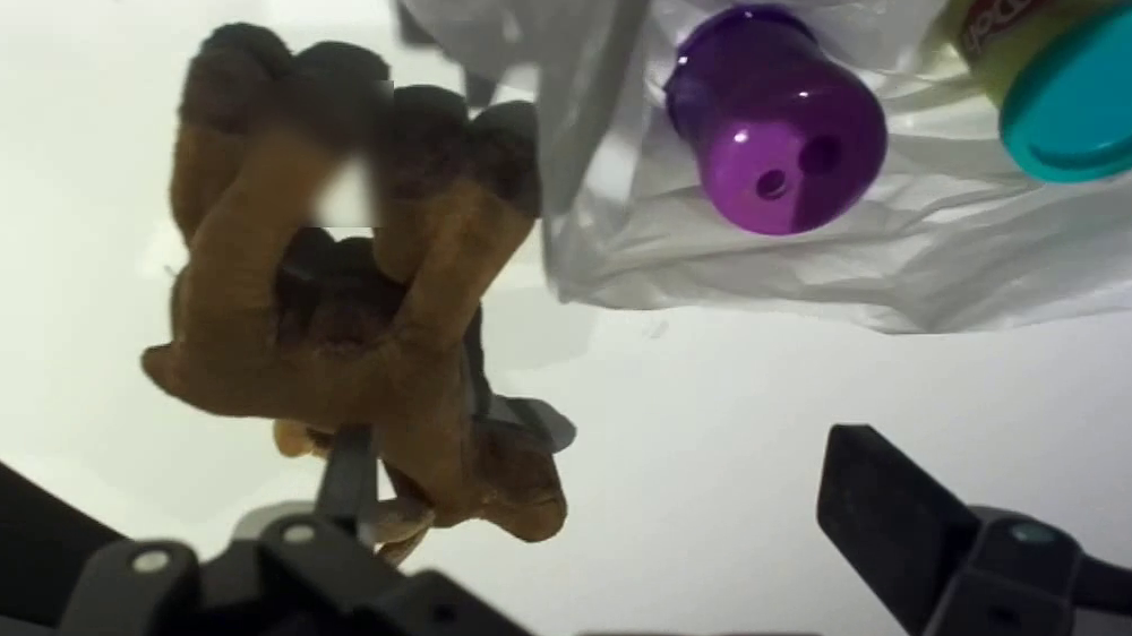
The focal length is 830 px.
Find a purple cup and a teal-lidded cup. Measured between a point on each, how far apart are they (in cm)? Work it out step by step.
Purple cup: at (772, 129), depth ≈ 20.8 cm
Teal-lidded cup: at (1054, 66), depth ≈ 20.3 cm
Difference across the image ≈ 6.8 cm
Depth difference = 20.8 − 20.3 = 0.5 cm
Total distance = √(difference across the image² + depth difference²) = √(6.8² + 0.5²) = 6.8 cm
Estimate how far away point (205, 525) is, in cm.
42.7
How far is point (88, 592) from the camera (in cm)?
10.2
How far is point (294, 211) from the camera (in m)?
0.242
